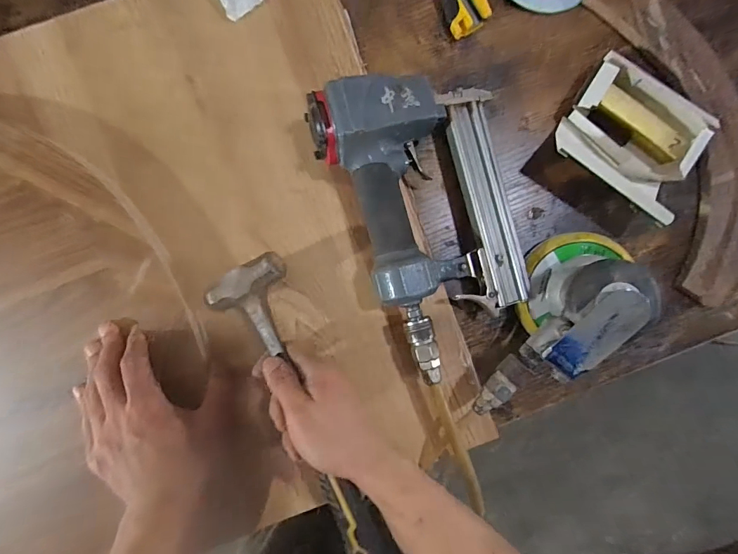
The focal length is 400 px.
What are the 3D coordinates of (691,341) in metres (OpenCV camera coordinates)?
(0.333, 0.066, 0.416)

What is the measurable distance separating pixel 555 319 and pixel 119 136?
0.433 metres

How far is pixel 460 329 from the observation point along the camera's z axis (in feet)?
1.316

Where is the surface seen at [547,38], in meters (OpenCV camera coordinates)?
(0.174, -0.233, 0.394)

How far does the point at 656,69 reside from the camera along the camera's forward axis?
1.323 feet

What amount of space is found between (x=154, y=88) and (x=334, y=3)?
191mm

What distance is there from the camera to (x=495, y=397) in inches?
13.63

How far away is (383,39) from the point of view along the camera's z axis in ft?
1.283

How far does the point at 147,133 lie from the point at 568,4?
0.426m

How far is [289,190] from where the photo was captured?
1.282 ft

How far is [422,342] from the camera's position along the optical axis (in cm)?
35.2

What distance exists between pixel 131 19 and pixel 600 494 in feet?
6.255

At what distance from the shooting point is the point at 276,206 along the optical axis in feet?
1.284

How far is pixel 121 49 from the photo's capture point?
38.5cm

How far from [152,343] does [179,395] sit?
0.053 m

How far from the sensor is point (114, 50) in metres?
0.384

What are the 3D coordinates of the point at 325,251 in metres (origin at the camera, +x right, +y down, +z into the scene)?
(-0.042, -0.025, 0.396)

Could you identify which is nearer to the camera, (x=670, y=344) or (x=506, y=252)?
(x=506, y=252)

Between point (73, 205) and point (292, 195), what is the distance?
192 mm
